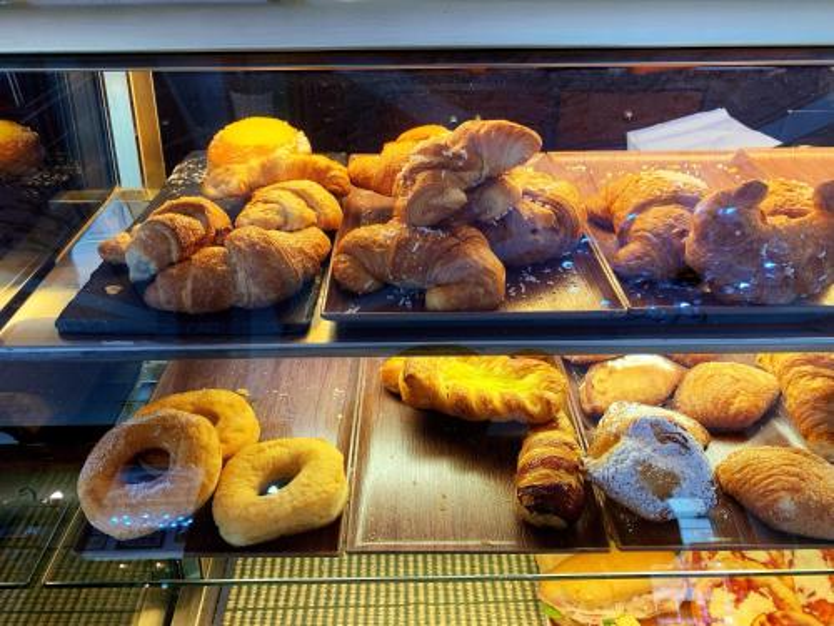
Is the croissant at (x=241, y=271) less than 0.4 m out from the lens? No.
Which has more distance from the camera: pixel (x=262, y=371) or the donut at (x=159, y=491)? Between the donut at (x=159, y=491) and pixel (x=262, y=371), the one lying at greater depth is pixel (x=262, y=371).
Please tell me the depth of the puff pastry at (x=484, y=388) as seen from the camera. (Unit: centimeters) Seen from the camera, the puff pastry at (x=484, y=388) lies at a depth of 107.4 cm.
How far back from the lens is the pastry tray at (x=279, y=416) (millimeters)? From the viewpoint of this photo, the pastry tray at (x=279, y=416) is 1102 mm away.
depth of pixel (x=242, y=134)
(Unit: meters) The range from the camera to pixel (x=242, y=134) is 1.008 m.
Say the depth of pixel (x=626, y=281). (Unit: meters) The z-distance from the camera to pixel (x=626, y=281) is 0.949 m.
